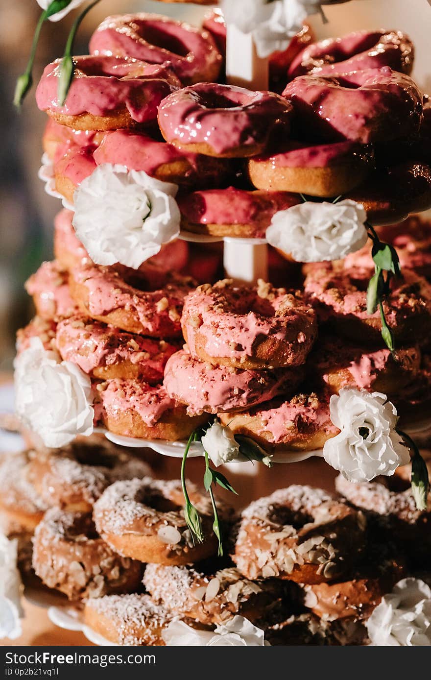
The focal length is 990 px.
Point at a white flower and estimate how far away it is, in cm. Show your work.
Pixel: (52, 396)
Edges: (30, 341), (73, 438)
Apparent span = √((73 − 30)² + (438 − 341)²) = 106 px
Physical span ≈ 6.6 cm
Depth = focal length × physical span ÷ apparent span = 990 × 6.6 ÷ 106 = 61.6 cm
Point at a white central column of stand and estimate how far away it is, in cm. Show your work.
Pixel: (250, 78)
Edges: (244, 33), (246, 282)
Apparent span = √((246 − 244)² + (282 − 33)²) = 249 px
Physical span ≈ 15.3 cm
Depth = focal length × physical span ÷ apparent span = 990 × 15.3 ÷ 249 = 60.8 cm
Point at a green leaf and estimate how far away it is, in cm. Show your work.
Pixel: (419, 481)
Edges: (417, 449), (422, 509)
Apparent span = √((422 − 417)² + (509 − 449)²) = 60 px
Physical span ≈ 3.7 cm
Depth = focal length × physical span ÷ apparent span = 990 × 3.7 ÷ 60 = 61.0 cm
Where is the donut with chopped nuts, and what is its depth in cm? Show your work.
Pixel: (155, 521)
Edges: (94, 508), (214, 534)
Apparent span = √((214 − 94)² + (534 − 508)²) = 123 px
Physical span ≈ 8.0 cm
Depth = focal length × physical span ÷ apparent span = 990 × 8.0 ÷ 123 = 64.4 cm
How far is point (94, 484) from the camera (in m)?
0.733
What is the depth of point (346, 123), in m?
0.559
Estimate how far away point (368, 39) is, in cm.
65.6
